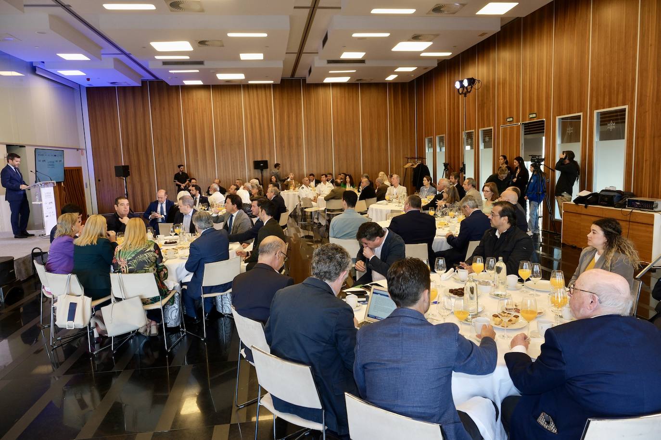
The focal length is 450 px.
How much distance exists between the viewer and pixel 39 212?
12.0 meters

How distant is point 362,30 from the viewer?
9.27 m

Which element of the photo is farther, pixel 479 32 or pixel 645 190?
pixel 479 32

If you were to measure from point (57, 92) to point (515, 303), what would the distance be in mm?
15429

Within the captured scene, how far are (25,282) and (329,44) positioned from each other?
7.82 meters

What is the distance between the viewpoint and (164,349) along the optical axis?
15.2ft

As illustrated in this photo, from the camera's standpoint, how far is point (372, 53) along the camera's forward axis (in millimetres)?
11695

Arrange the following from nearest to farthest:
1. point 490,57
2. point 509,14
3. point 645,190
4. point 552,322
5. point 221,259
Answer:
point 552,322 → point 221,259 → point 645,190 → point 509,14 → point 490,57

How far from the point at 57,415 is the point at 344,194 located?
433cm

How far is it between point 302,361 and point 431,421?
2.57 ft

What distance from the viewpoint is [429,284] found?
2.01 metres

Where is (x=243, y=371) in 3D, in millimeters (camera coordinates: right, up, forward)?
(-803, -1399, 4145)

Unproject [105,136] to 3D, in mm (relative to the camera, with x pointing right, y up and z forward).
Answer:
(-8227, 3053, 16391)

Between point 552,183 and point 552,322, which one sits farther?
point 552,183

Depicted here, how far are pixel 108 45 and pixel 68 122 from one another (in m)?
4.93

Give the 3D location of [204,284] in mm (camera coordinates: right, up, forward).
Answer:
(-1323, -680, 4711)

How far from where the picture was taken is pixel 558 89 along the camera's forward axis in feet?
30.5

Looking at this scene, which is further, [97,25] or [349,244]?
[97,25]

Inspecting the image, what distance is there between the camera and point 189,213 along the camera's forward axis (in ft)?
23.5

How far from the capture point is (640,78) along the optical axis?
24.2 feet

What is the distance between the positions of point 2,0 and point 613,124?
10726 millimetres

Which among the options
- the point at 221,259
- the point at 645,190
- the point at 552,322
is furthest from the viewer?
the point at 645,190

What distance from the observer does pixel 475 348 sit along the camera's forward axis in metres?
2.02
